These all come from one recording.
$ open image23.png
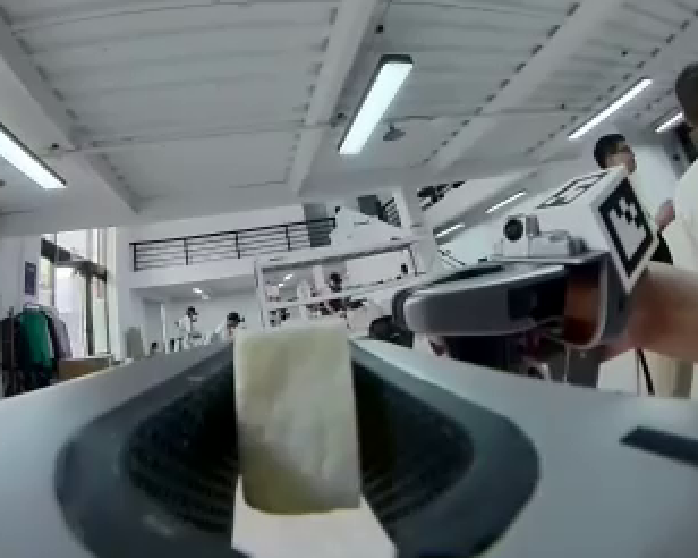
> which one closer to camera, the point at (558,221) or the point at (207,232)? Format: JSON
{"estimate": "point at (558,221)"}
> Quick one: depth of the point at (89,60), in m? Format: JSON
{"estimate_m": 1.33}
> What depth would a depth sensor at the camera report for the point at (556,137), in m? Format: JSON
{"estimate_m": 4.40}
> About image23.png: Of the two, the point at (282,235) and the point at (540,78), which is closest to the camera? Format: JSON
{"estimate": "point at (540,78)"}
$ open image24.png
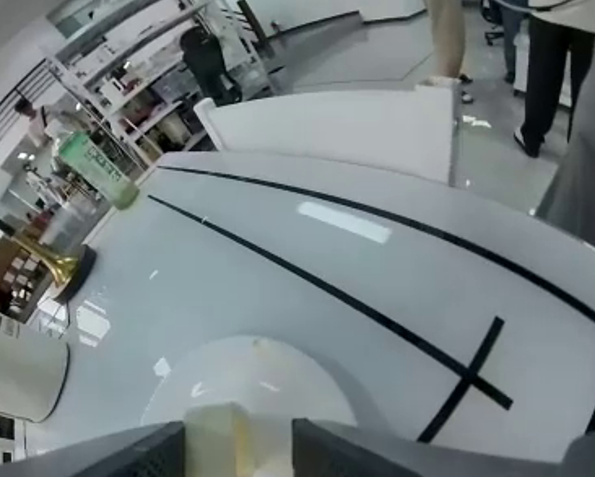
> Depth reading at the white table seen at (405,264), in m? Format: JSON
{"estimate_m": 0.15}
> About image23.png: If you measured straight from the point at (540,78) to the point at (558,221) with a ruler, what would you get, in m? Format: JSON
{"estimate_m": 3.40}
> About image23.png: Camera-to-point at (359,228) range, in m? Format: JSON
{"estimate_m": 4.05}
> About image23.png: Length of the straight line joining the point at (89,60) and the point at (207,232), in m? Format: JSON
{"estimate_m": 3.58}
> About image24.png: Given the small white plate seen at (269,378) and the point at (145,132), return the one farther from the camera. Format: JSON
{"estimate": "point at (145,132)"}
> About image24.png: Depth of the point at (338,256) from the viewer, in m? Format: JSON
{"estimate_m": 0.17}
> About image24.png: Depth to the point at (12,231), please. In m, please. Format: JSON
{"estimate_m": 0.25}
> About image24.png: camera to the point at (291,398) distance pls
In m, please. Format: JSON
{"estimate_m": 0.11}
